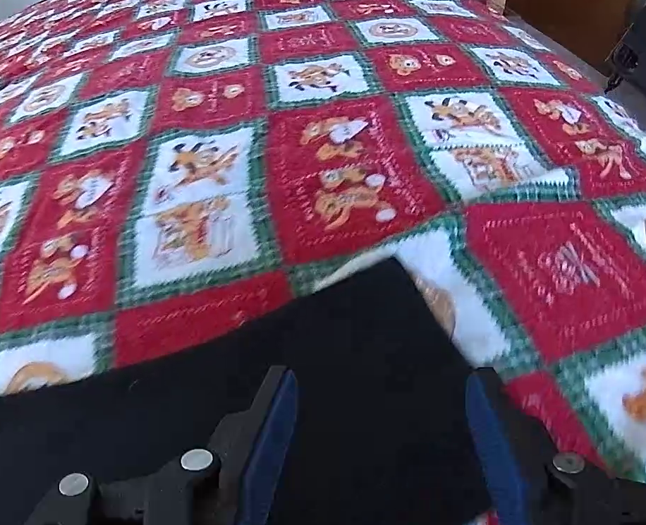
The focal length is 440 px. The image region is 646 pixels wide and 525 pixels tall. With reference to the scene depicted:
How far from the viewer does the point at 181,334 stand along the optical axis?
0.673ft

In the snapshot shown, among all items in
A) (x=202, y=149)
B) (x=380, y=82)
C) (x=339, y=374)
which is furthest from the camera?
(x=380, y=82)

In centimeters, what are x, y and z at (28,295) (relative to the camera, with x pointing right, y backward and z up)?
(-18.8, -22.8, -2.0)

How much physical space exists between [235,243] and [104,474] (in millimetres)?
141

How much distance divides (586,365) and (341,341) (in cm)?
11.0

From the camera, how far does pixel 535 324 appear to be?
179mm

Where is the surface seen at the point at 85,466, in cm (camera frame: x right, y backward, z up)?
(-11.1, -16.1, -9.1)

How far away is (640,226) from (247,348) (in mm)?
244

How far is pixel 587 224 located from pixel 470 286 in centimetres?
9.4

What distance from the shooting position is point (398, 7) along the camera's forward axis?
0.481 metres

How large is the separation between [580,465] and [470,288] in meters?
0.134

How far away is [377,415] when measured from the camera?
0.532ft

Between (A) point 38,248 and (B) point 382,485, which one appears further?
(A) point 38,248

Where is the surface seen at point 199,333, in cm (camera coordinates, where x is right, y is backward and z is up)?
(-6.1, -20.5, -3.4)

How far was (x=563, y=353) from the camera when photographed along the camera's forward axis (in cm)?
16.7

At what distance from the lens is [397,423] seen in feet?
0.520

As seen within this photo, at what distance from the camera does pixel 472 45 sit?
0.395m

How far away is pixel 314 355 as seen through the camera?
185mm

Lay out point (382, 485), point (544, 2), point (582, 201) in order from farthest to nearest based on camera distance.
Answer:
point (544, 2) > point (582, 201) > point (382, 485)

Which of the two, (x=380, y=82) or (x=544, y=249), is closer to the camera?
(x=544, y=249)

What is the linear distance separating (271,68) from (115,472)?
0.348m

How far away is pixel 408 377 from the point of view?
0.171 metres

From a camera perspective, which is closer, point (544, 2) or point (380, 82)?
point (380, 82)
